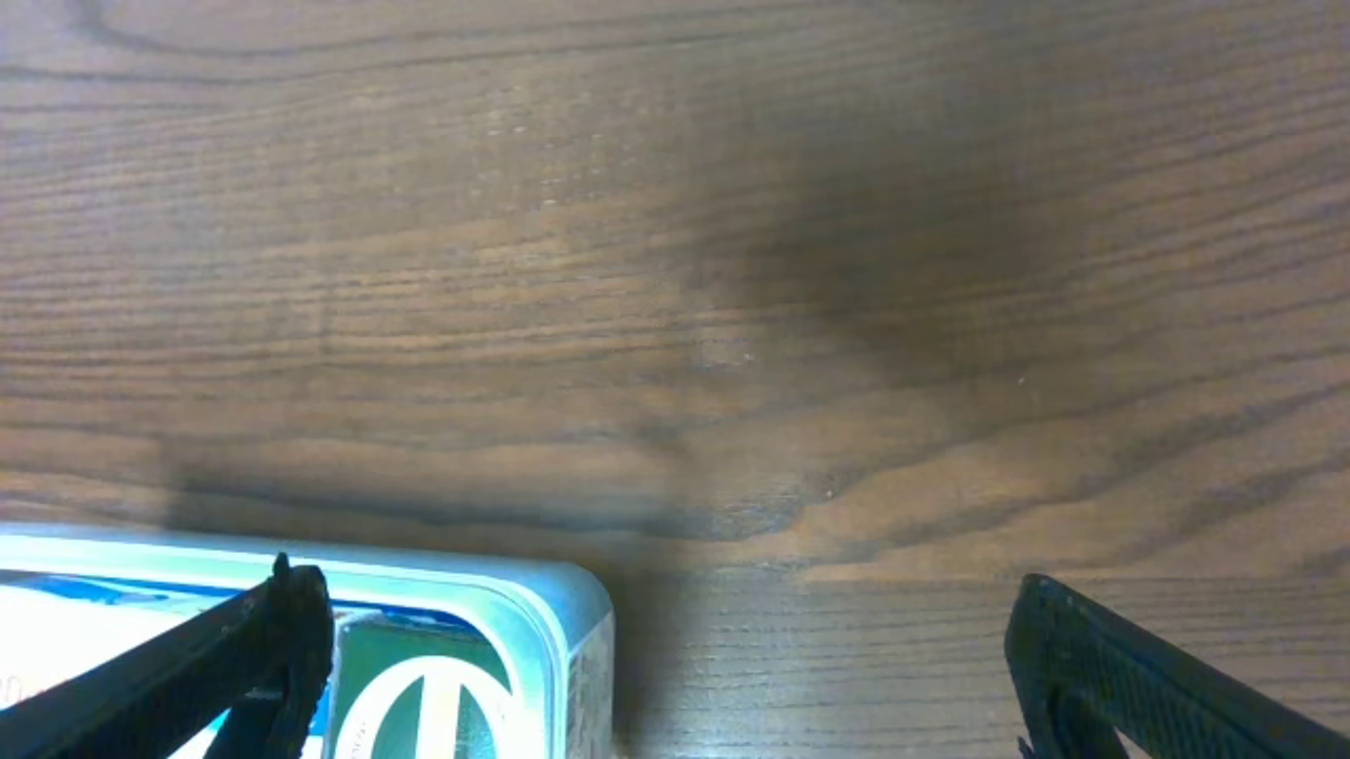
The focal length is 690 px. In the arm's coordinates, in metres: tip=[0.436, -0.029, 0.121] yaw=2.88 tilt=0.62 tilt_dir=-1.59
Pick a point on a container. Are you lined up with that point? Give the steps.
Container: at (471, 677)
Spot straight below the gripper: (737, 552)
Error right in the picture ≈ -0.064 m
Error up in the picture ≈ -0.028 m
Picture right, in the arm's axes = (cos(yaw), sin(yaw)) = (cos(2.88), sin(2.88)) = (-0.966, 0.259)
Picture up, in the arm's axes = (-sin(yaw), cos(yaw)) = (-0.259, -0.966)
Move = error right · picture right + error up · picture up = -0.064 · (-0.966, 0.259) + (-0.028) · (-0.259, -0.966) = (0.069, 0.010) m
New position = tip + move = (0.436, -0.029) + (0.069, 0.010) = (0.505, -0.019) m
Length of the move = √(0.069² + 0.010²) = 0.070 m
Lined up (within 0.02 m)? 0.070 ≥ 0.02, so no
